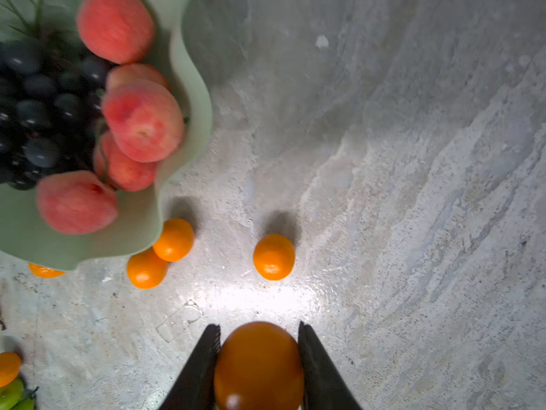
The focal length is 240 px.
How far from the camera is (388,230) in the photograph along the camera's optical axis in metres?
0.186

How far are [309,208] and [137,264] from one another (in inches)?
5.71

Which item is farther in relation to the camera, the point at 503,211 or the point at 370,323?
the point at 370,323

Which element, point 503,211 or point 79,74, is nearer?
point 79,74

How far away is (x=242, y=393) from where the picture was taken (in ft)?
0.238

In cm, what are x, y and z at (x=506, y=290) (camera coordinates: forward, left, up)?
(18.4, -16.8, -5.7)

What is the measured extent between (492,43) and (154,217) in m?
0.234

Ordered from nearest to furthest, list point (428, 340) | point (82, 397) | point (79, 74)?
point (79, 74) < point (428, 340) < point (82, 397)

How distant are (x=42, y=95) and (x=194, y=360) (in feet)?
0.593

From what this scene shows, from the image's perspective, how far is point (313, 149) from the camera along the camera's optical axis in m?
0.180

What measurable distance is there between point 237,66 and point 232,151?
58 millimetres

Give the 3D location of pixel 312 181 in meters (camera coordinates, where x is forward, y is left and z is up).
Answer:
(0.185, -0.030, 0.017)

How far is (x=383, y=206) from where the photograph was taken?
0.182m

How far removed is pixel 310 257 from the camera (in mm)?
197

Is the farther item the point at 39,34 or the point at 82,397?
the point at 82,397

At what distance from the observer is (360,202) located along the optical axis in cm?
18.4

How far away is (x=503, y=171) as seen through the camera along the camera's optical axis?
0.554 ft

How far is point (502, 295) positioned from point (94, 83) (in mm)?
321

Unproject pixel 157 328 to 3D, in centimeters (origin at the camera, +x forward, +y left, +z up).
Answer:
(23.2, 11.6, -11.5)

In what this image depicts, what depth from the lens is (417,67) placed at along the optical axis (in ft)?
0.532

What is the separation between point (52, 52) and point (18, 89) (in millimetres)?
36

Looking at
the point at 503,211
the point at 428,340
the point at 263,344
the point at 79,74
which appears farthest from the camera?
the point at 428,340

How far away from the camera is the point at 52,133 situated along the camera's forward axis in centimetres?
14.5
